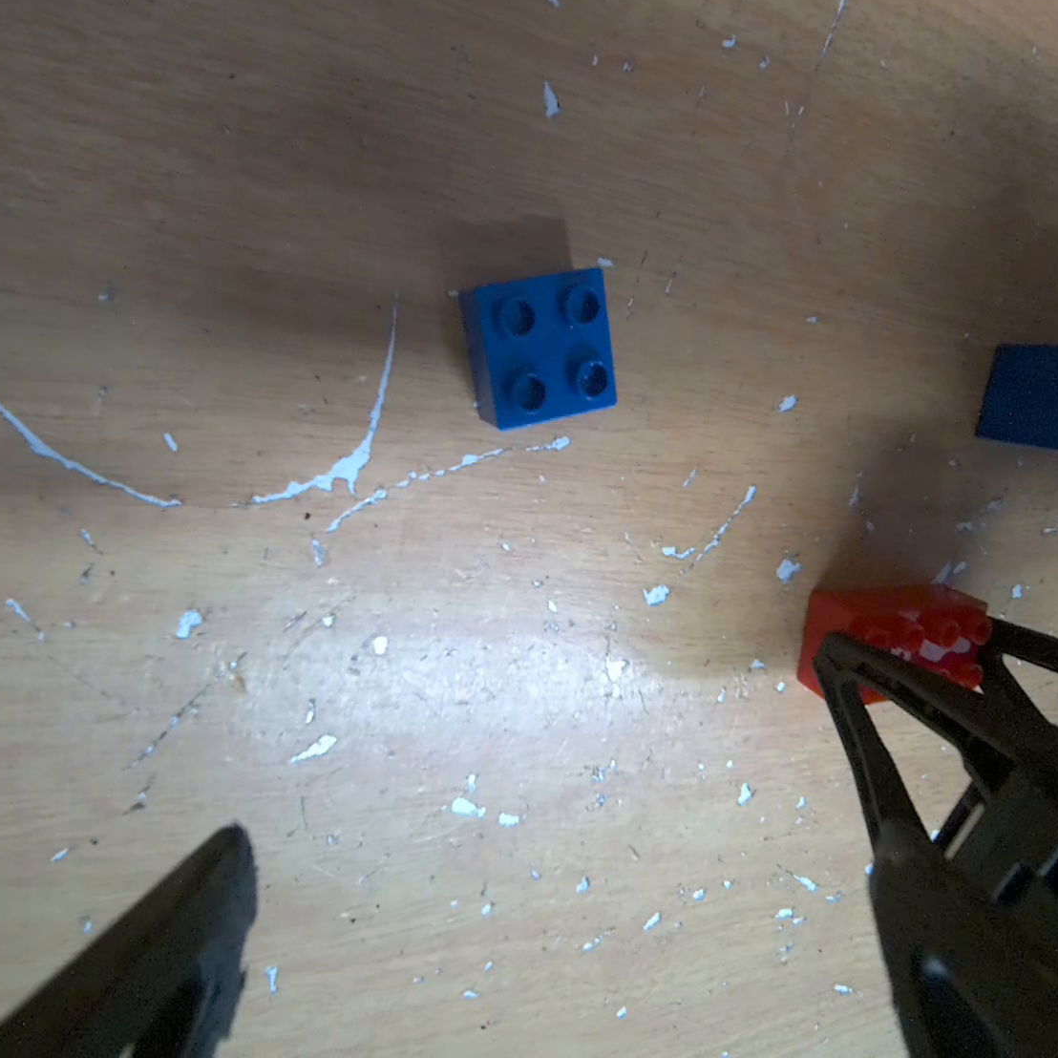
Operator: 3 inches wide hole, the blue brick at pixel column 537, row 324 pass or not
Return JSON.
Robot: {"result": true}
